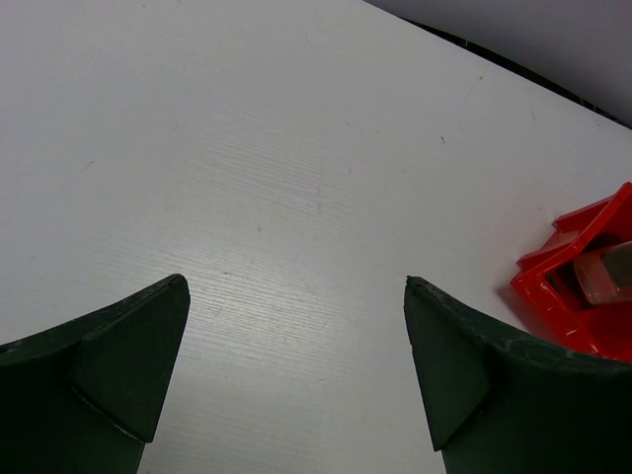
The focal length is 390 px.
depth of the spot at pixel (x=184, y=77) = 38.3 cm
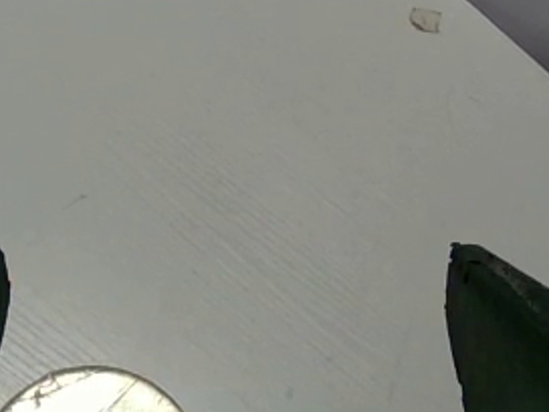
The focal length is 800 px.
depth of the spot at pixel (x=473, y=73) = 59.4 cm
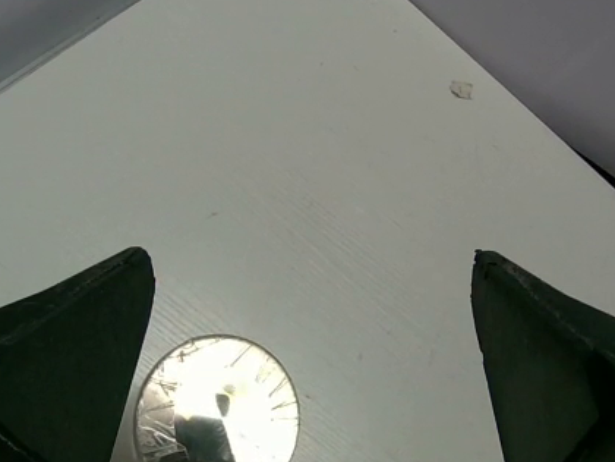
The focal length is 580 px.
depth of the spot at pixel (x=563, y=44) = 57.0 cm
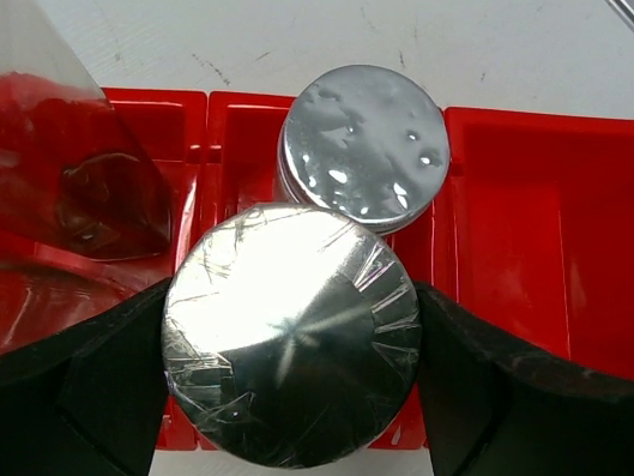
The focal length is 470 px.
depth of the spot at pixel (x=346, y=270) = 11.8 cm
